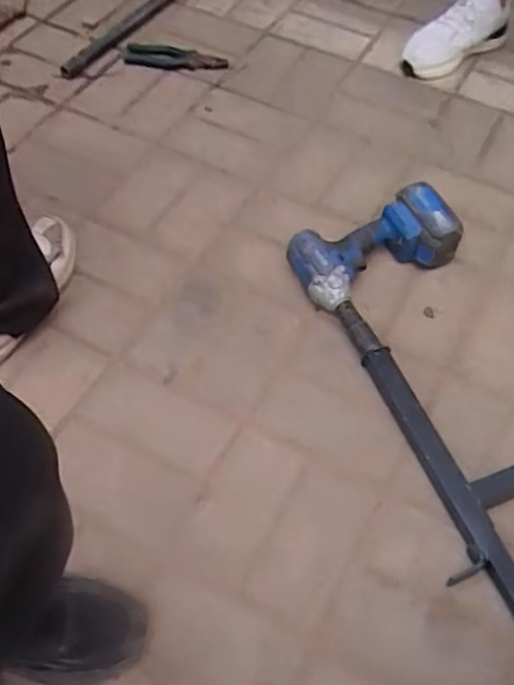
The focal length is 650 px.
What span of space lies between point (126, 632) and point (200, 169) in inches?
29.57

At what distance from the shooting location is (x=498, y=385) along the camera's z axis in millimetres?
866

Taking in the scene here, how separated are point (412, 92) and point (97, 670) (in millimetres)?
1092

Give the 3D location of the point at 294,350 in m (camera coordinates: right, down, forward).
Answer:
(0.051, 0.012, 0.888)

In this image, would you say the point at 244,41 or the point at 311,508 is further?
the point at 244,41

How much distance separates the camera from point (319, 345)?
892 millimetres

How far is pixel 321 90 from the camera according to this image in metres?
1.224

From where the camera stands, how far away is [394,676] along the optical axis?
2.127 feet

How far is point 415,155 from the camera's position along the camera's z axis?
1168 mm

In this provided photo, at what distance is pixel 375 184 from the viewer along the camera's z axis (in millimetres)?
1130

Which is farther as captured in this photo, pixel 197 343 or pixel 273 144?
pixel 273 144

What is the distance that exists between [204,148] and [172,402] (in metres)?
0.501

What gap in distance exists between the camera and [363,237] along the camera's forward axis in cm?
98.1

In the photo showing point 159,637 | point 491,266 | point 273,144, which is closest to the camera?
point 159,637

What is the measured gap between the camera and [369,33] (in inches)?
52.68

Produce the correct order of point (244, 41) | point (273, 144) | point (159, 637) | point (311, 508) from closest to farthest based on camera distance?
point (159, 637), point (311, 508), point (273, 144), point (244, 41)

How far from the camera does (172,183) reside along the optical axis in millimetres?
1097

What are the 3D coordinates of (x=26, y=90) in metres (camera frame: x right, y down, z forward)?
(-0.412, -0.449, 1.218)

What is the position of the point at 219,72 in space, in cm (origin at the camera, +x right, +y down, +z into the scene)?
(-6.9, -49.6, 125.4)

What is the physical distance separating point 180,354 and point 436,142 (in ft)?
2.044

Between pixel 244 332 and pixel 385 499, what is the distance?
0.297 metres

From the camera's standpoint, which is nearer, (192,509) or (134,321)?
(192,509)

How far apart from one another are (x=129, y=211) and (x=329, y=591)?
0.669m
